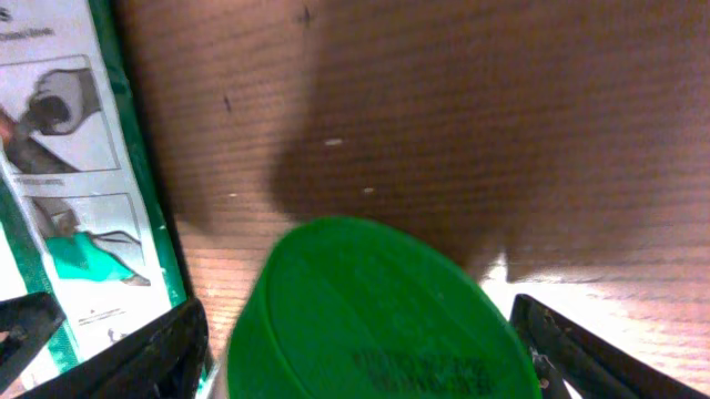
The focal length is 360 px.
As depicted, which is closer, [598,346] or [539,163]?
[598,346]

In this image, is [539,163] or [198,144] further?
[198,144]

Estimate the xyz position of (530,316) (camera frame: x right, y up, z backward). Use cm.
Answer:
(4.2, -2.7, -8.3)

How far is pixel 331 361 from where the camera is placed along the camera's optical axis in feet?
0.237

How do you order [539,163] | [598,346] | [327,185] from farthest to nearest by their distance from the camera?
1. [327,185]
2. [539,163]
3. [598,346]

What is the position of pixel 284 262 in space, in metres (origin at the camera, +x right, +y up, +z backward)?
(-0.016, -0.015, -0.084)

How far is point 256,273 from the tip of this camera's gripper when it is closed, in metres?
0.055

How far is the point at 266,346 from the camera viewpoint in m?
0.075

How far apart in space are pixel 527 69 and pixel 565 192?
0.108 ft

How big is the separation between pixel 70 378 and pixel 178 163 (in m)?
0.086

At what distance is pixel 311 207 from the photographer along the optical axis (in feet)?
0.390

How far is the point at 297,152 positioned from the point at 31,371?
199 mm

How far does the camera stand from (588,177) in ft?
0.294

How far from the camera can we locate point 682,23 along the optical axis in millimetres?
75

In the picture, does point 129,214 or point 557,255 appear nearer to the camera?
point 557,255

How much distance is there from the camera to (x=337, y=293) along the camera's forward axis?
0.080 metres

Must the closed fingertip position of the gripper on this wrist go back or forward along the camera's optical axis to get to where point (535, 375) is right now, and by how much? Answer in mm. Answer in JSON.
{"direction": "back", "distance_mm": 17}

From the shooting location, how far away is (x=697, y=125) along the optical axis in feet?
0.261

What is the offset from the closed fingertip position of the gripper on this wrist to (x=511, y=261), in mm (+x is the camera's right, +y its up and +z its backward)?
(46, 17, -8)

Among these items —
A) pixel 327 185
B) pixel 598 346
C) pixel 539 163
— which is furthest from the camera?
pixel 327 185

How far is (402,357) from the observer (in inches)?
2.92

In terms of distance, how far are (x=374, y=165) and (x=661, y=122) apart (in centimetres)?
6.9

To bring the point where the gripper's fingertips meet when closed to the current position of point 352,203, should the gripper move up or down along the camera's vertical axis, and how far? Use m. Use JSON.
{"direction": "up", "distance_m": 0.033}

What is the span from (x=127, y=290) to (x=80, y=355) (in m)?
0.059

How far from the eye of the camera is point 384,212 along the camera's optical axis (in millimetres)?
111

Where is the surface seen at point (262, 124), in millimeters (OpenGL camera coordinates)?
(-29, 23, -115)

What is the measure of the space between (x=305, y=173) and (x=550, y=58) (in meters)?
0.074
